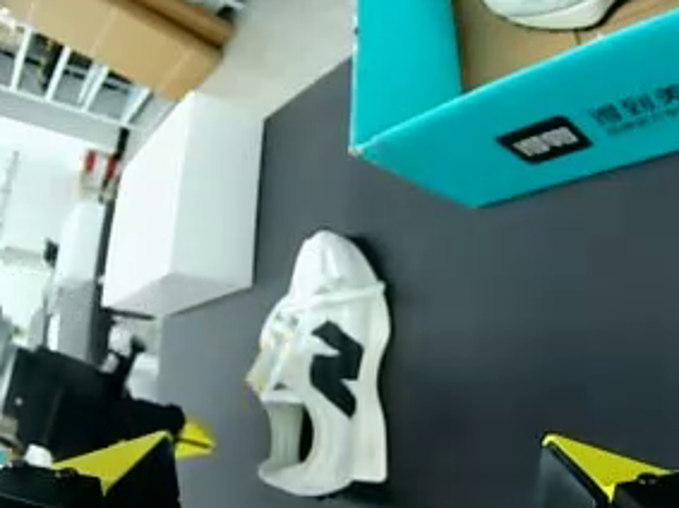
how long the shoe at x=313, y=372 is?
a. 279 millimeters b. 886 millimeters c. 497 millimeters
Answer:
a.
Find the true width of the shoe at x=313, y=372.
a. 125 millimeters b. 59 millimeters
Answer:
a.
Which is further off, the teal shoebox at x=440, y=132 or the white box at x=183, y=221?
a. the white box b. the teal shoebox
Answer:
a.
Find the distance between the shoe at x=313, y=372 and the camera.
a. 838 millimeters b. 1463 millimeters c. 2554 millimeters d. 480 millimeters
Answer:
d.
